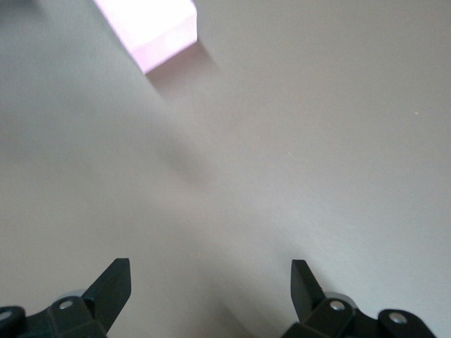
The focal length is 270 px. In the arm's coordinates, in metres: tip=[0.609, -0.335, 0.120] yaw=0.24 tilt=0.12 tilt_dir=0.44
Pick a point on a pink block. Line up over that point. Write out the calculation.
Pink block: at (153, 29)
Where the gripper would land: (204, 223)
Gap right in the picture ≈ -0.037 m
Gap up in the picture ≈ 0.171 m
Picture right, in the arm's axes = (cos(yaw), sin(yaw)) = (cos(0.24), sin(0.24)) = (0.971, 0.238)
Picture up, in the arm's axes = (-sin(yaw), cos(yaw)) = (-0.238, 0.971)
Move = gap right × picture right + gap up × picture up = -0.037 × (0.971, 0.238) + 0.171 × (-0.238, 0.971) = (-0.077, 0.157) m
New position = tip + move = (0.609, -0.335) + (-0.077, 0.157) = (0.532, -0.178) m
Length of the move = √((-0.077)² + 0.157²) = 0.175 m
Already lined up (within 0.02 m)? 0.175 ≥ 0.02, so no
